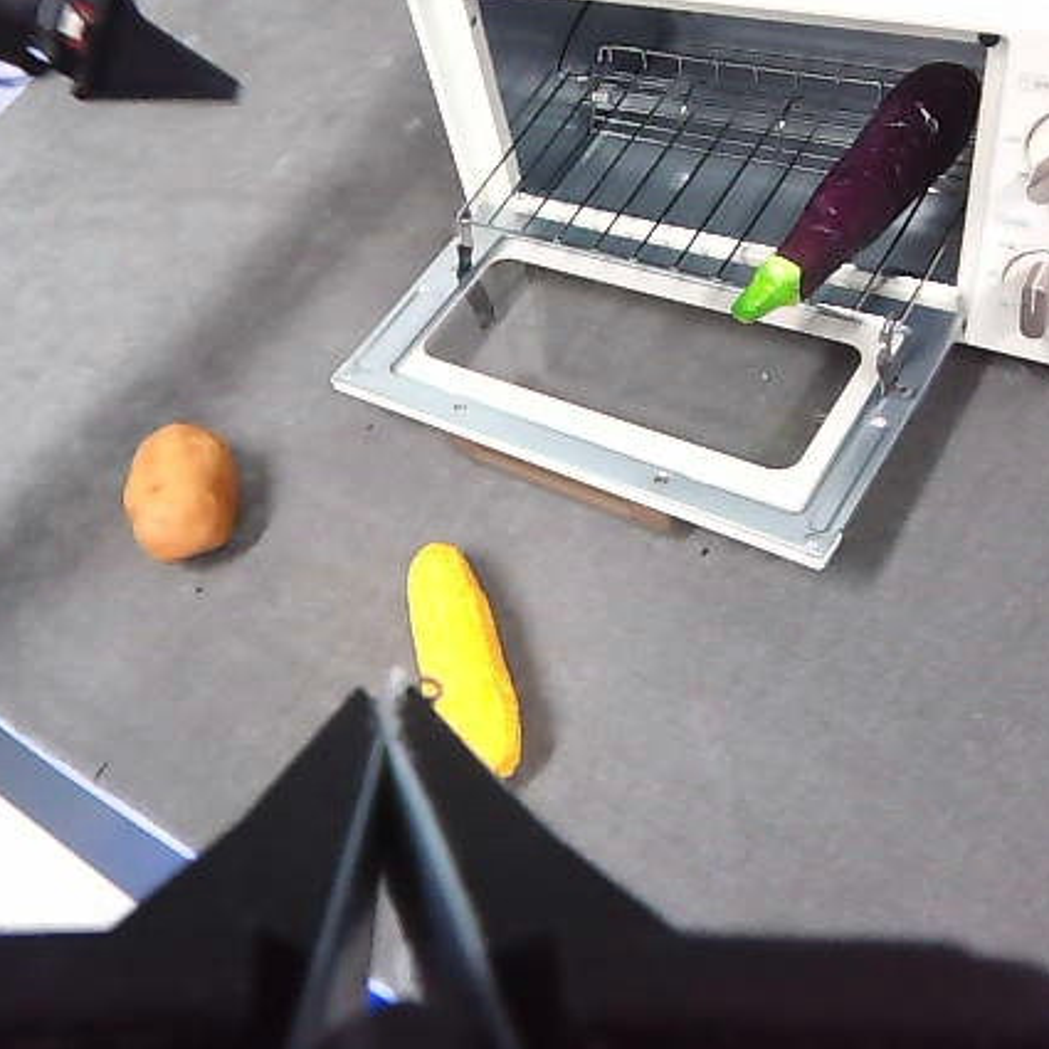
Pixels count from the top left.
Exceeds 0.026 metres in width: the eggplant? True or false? true
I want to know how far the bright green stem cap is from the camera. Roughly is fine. 0.52 metres
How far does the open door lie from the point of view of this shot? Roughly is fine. 0.63 metres
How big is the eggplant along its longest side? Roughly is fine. 0.14 metres
